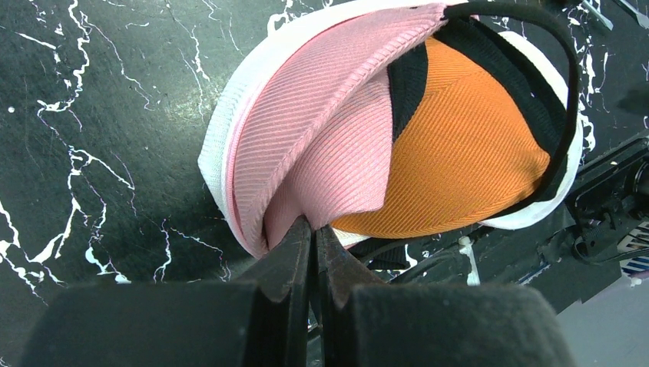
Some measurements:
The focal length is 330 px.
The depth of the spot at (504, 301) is 33 millimetres.
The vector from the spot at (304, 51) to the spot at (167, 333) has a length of 128 millimetres.
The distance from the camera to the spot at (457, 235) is 289 millimetres.
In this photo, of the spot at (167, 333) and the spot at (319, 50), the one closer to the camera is the spot at (167, 333).
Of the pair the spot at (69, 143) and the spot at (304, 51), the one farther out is the spot at (69, 143).
